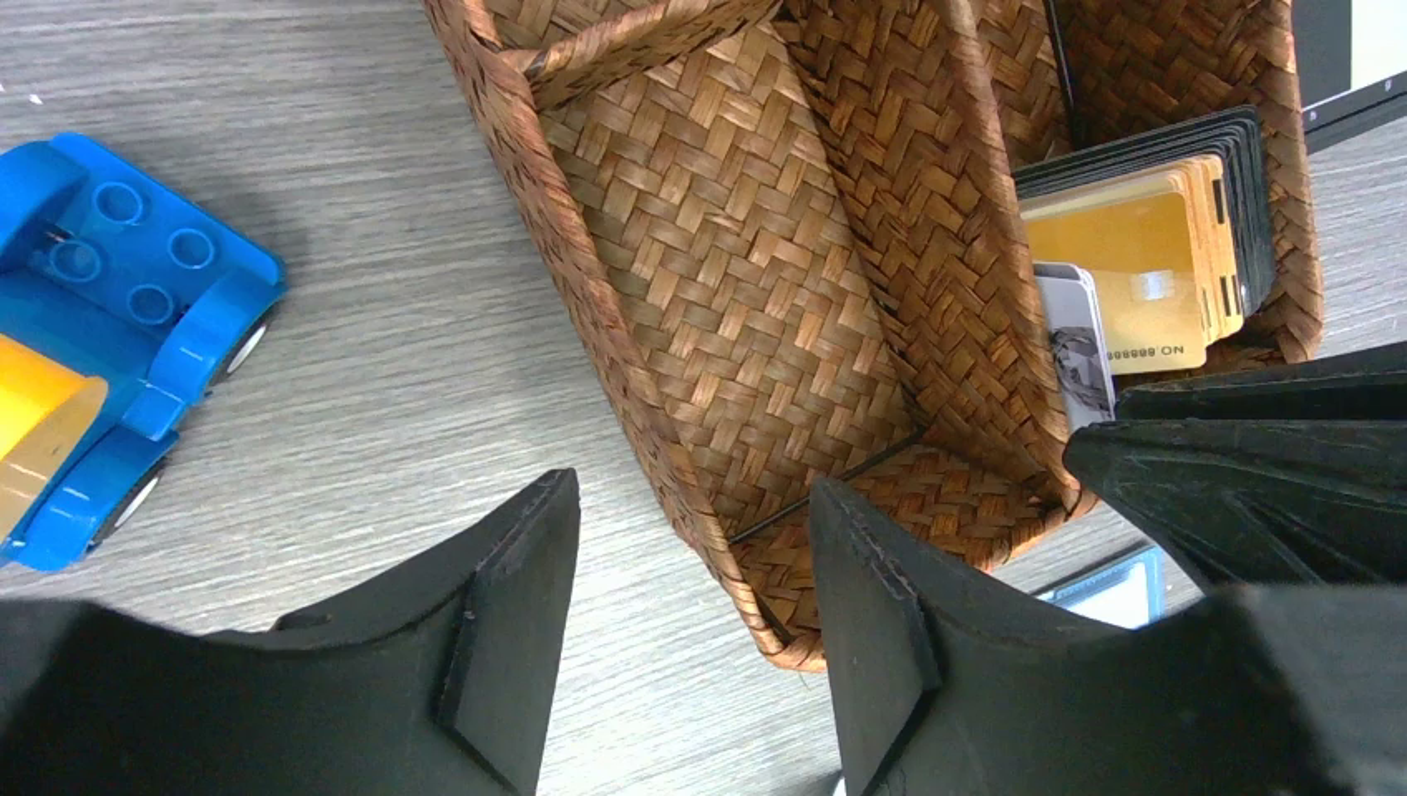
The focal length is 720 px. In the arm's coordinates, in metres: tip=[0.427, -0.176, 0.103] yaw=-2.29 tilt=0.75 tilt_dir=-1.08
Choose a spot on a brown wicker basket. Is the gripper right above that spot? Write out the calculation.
Brown wicker basket: at (759, 153)
Spot straight below the gripper: (680, 480)
Error right in the picture ~ 0.047 m
Error up in the picture ~ 0.080 m
Picture right, in the arm's axes = (cos(yaw), sin(yaw)) = (cos(-2.29), sin(-2.29)) = (-0.659, -0.752)
Picture up, in the arm's axes = (-sin(yaw), cos(yaw)) = (0.752, -0.659)
Move = error right * picture right + error up * picture up = 0.047 * (-0.659, -0.752) + 0.080 * (0.752, -0.659) = (0.029, -0.088) m
New position = tip + move = (0.427, -0.176) + (0.029, -0.088) = (0.456, -0.264) m
Length of the move = sqrt(0.029**2 + (-0.088)**2) = 0.093 m
Lined up (within 0.02 m)? 0.093 >= 0.02, so no
